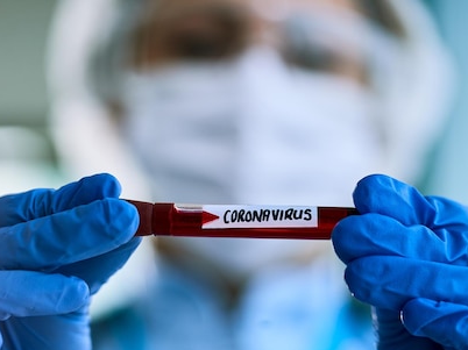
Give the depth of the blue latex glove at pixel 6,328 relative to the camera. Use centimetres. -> about 43.8 cm
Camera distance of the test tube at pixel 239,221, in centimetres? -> about 39.1 cm
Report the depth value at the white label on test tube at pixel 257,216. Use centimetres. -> about 39.1 cm
